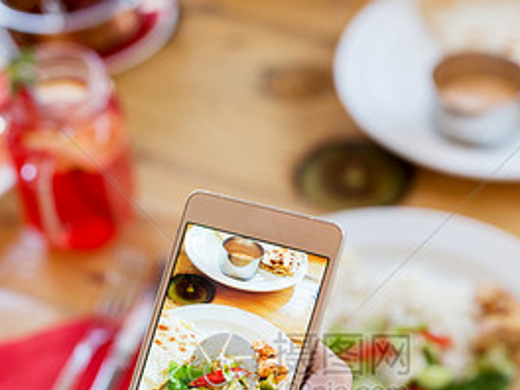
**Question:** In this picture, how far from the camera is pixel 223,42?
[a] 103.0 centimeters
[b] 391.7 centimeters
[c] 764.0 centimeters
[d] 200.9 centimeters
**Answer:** a

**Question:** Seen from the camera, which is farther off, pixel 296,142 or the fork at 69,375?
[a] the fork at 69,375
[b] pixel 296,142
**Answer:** b

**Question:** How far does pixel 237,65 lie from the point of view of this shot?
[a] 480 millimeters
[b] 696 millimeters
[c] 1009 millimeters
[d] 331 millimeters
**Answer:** c

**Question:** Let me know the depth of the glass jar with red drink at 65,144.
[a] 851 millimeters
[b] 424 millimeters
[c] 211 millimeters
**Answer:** a

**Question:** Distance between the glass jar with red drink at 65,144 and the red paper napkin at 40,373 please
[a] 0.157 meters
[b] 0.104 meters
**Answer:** a

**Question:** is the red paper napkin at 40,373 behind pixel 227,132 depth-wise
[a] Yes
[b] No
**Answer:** b

